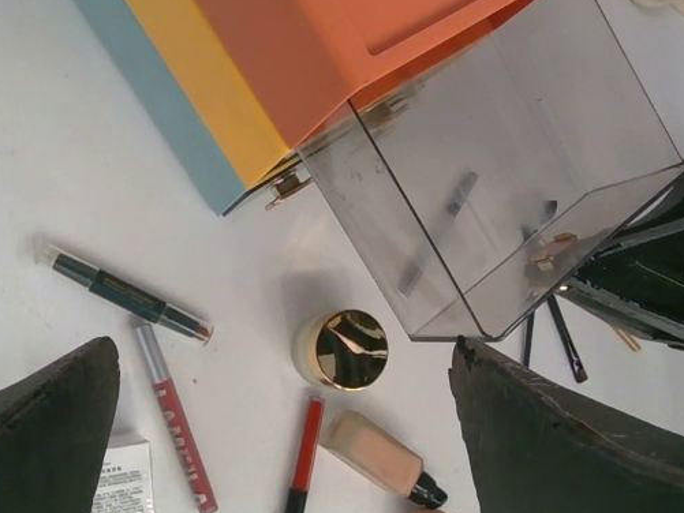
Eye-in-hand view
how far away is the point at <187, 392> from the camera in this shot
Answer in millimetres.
Estimated at 390 millimetres.
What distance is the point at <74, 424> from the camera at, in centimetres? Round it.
It's roughly 11 centimetres from the lens.
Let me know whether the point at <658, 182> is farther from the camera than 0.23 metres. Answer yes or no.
yes
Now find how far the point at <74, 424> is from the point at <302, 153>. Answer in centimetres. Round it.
About 20 centimetres, straight-line.
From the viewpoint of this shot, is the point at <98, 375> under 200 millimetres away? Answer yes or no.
yes
